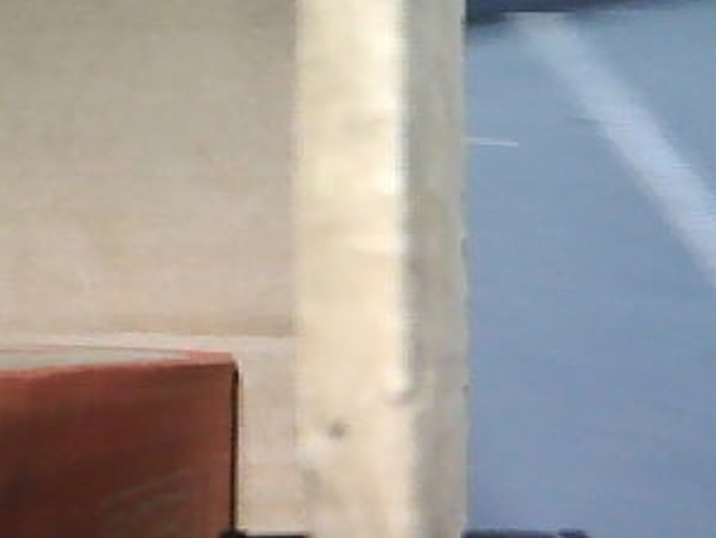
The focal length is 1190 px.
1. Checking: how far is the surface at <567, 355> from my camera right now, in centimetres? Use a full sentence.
Looking through the camera, the surface at <567, 355> is about 71.9 centimetres away.
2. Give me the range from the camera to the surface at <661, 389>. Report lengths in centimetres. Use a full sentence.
The z-distance from the camera to the surface at <661, 389> is 69.0 centimetres.
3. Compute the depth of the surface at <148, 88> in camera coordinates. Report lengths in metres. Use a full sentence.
The surface at <148, 88> is at a depth of 0.281 metres.
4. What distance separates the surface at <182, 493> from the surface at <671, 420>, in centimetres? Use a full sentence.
Measured point to point, the surface at <182, 493> and the surface at <671, 420> are 52.3 centimetres apart.
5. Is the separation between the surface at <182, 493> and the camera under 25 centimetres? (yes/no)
Yes
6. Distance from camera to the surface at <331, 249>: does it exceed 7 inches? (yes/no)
No
